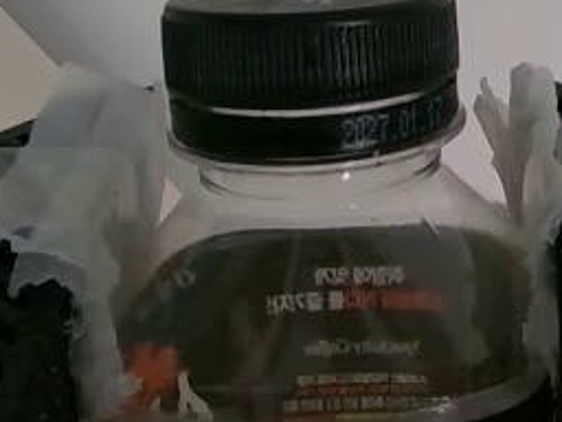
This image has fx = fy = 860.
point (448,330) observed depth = 9.7 centimeters
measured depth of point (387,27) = 9.7 centimeters
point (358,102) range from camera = 9.9 centimeters
